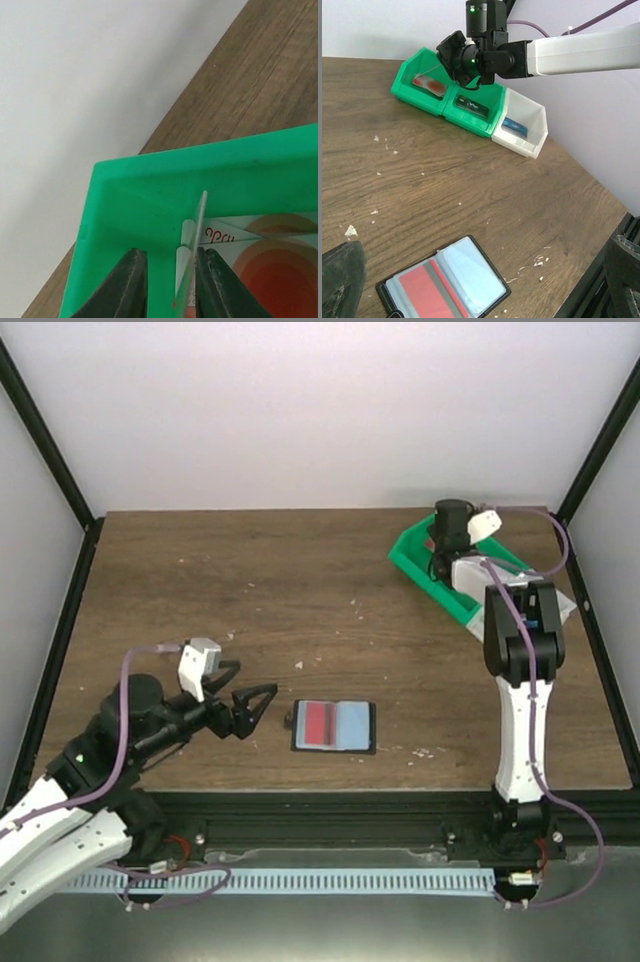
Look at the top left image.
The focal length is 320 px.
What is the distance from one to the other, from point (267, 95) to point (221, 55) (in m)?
0.061

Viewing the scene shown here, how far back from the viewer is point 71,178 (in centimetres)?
24.5

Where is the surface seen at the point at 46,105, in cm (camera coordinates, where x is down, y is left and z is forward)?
(-3.6, 7.4, 20.9)

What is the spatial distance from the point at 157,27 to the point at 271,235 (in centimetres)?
16.0

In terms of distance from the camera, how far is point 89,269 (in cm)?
13.5

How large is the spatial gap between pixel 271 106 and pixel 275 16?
0.248 ft

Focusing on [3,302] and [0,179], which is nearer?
[0,179]

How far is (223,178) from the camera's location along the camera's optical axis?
12.1cm

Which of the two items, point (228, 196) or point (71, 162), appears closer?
point (228, 196)

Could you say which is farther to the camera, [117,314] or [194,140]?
[194,140]

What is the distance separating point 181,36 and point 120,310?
0.703 ft

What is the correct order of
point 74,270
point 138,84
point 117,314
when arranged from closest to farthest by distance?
point 117,314, point 74,270, point 138,84

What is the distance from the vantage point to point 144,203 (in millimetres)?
161

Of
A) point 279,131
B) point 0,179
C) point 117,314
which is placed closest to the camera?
point 117,314

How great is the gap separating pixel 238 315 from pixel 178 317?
0.120m

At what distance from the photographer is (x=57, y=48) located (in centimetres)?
19.6

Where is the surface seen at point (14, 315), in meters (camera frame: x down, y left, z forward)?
(0.138, 0.127, 0.279)

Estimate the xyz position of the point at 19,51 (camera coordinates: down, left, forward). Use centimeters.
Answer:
(-6.3, 8.2, 18.6)

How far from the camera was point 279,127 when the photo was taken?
0.188 metres

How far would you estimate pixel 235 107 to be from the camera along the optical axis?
215 mm

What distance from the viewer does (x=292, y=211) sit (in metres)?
0.146

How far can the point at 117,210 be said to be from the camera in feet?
0.494

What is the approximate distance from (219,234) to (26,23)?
16.1 cm
